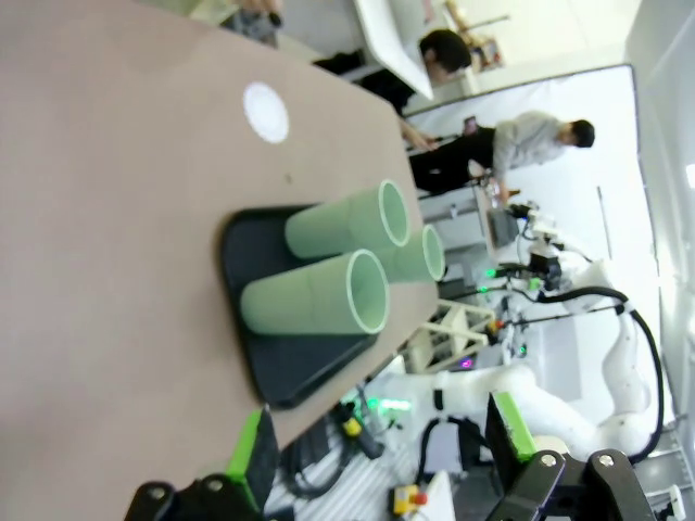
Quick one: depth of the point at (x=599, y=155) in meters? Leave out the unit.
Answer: 2.57
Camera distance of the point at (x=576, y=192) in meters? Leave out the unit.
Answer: 2.73
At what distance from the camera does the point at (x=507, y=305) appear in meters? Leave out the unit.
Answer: 2.97
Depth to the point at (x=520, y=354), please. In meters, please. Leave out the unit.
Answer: 2.56
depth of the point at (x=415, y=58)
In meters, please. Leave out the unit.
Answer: 1.44
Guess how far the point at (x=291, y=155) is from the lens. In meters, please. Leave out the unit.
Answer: 0.60
